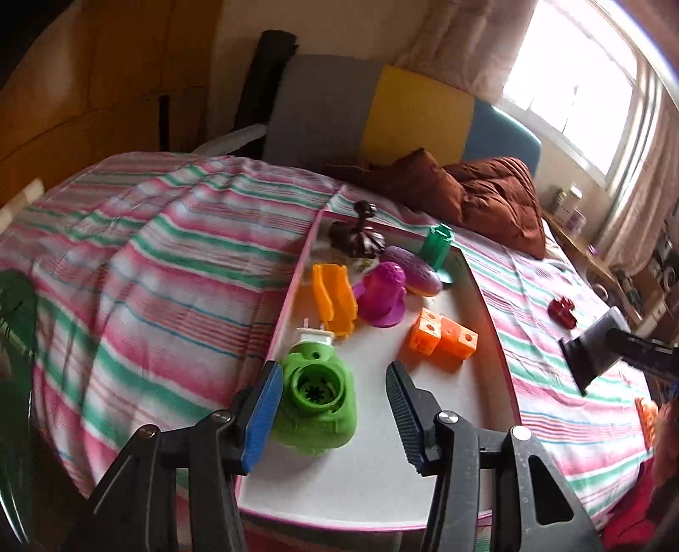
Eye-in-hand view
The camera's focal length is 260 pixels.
If this image were projected onto a thin translucent screen, which side of the green cylinder at (437, 246) would the orange clip seem to be on, right or left, to someone standing behind the screen?
Answer: Right.
Panning a tight window horizontally from the orange block at (443, 339) toward the orange clip: is that a pan to the right or left?
Answer: Left.
Would pulling the orange block at (443, 339) to the right bring it closer to the centre of the photo?
Answer: No.
